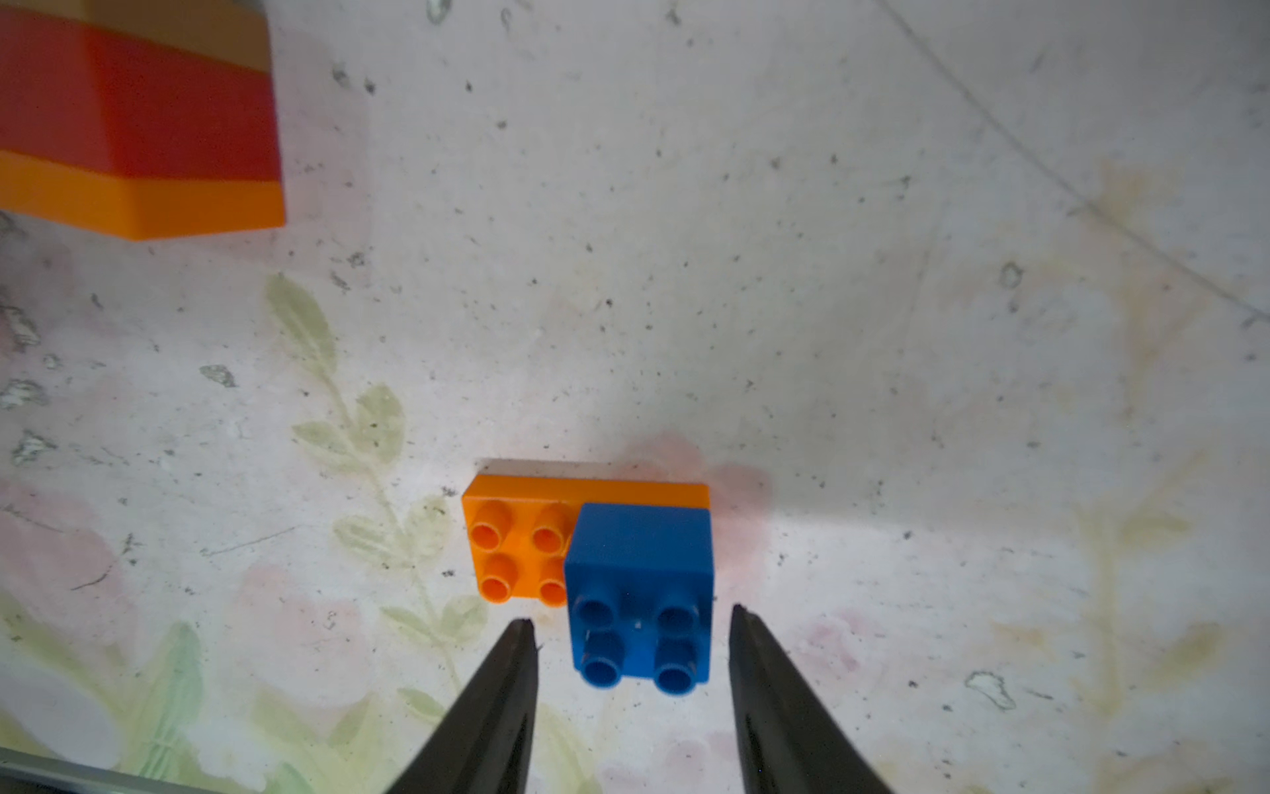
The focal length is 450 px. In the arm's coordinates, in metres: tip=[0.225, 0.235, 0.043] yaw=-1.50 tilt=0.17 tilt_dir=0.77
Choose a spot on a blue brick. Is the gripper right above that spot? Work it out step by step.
Blue brick: pixel (640, 549)
Going straight down, the gripper lands at: (631, 642)
Offset right in the picture ~ 0.001 m
Offset up in the picture ~ 0.017 m
Picture right, in the arm's axes = (cos(yaw), sin(yaw)) = (cos(-1.50), sin(-1.50)) = (0.071, -0.997)
Picture up, in the arm's axes = (-sin(yaw), cos(yaw)) = (0.997, 0.071)
Move = offset right * picture right + offset up * picture up = 0.001 * (0.071, -0.997) + 0.017 * (0.997, 0.071) = (0.017, 0.000) m
Target = tip + move = (0.225, 0.235) + (0.017, 0.000) = (0.242, 0.235) m
Length of the move = sqrt(0.017**2 + 0.000**2) = 0.017 m
Lined up (within 0.02 m)? 0.017 < 0.02, so yes
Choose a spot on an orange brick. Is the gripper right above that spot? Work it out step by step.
Orange brick: pixel (515, 543)
Going straight down, the gripper lands at: (631, 642)
Offset right in the picture ~ -0.033 m
Offset up in the picture ~ 0.005 m
Picture right, in the arm's axes = (cos(yaw), sin(yaw)) = (cos(-1.50), sin(-1.50)) = (0.071, -0.997)
Picture up, in the arm's axes = (-sin(yaw), cos(yaw)) = (0.997, 0.071)
Move = offset right * picture right + offset up * picture up = -0.033 * (0.071, -0.997) + 0.005 * (0.997, 0.071) = (0.003, 0.033) m
Target = tip + move = (0.225, 0.235) + (0.003, 0.033) = (0.228, 0.268) m
Length of the move = sqrt(0.003**2 + 0.033**2) = 0.033 m
Lined up (within 0.02 m)? 0.033 >= 0.02, so no
